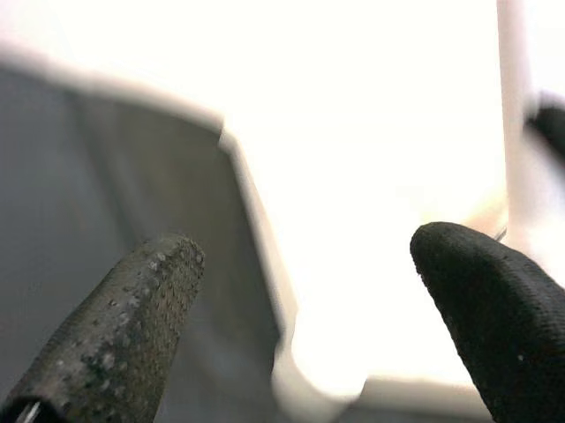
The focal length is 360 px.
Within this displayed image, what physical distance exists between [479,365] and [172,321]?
6.5 centimetres

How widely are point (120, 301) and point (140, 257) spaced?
14mm

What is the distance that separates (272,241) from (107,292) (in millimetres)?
289

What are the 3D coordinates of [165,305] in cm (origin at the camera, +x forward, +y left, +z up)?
(7.5, 2.6, -2.0)

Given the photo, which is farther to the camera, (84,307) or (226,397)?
(226,397)

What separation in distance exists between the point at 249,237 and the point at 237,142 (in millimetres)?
239

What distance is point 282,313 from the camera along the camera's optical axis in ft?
0.946

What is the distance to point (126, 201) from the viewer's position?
0.296m

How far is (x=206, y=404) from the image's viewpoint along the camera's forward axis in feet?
0.622

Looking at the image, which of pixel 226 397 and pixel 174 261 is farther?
pixel 226 397

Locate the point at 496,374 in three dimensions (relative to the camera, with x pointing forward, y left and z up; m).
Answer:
(0.068, -0.040, -0.031)

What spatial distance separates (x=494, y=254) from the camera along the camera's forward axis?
0.075 metres

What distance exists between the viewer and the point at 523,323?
63 mm

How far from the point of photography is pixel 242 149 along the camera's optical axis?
53.4 cm

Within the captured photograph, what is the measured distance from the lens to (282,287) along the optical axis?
307 mm

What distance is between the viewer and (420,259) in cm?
9.8

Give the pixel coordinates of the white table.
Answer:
(371, 176)

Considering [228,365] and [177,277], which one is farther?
[228,365]
